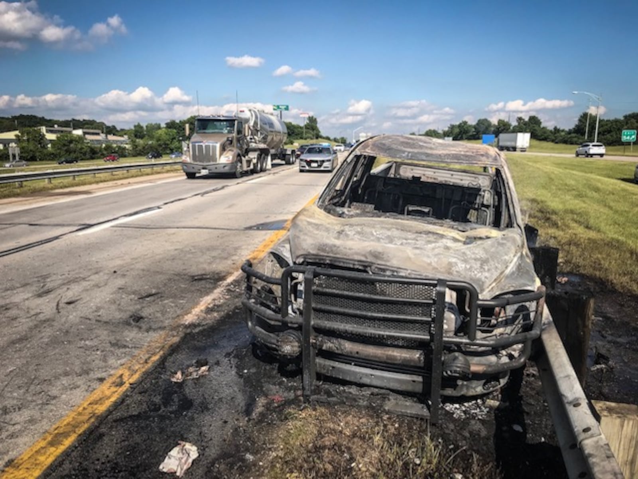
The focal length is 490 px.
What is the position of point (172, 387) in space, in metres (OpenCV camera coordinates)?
(-1.10, 1.10, 3.63)

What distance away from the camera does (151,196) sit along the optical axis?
15742 mm

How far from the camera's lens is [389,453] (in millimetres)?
2830

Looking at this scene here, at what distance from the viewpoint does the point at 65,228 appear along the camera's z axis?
10.0m

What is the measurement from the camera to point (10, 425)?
3.15 meters

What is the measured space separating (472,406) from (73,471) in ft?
8.39

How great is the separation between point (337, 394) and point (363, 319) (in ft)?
2.18

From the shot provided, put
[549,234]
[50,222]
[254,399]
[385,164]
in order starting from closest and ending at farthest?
[254,399], [385,164], [549,234], [50,222]

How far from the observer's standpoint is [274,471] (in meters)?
2.70

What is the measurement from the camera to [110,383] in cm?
366

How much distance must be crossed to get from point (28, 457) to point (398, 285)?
7.89 feet

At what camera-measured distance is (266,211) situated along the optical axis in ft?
40.8

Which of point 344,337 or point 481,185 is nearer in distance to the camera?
point 344,337

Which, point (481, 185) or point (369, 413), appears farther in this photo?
point (481, 185)

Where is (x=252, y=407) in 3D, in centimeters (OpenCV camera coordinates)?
(-46, 116, 336)

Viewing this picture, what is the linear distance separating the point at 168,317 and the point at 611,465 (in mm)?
4112

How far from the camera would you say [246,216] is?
11656 mm

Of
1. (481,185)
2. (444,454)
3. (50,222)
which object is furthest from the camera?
(50,222)

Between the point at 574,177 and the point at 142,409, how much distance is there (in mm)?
22862

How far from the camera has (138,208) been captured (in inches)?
503

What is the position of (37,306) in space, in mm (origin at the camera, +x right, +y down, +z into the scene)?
(-3086, 736, 5328)

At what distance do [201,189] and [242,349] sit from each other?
14747 millimetres
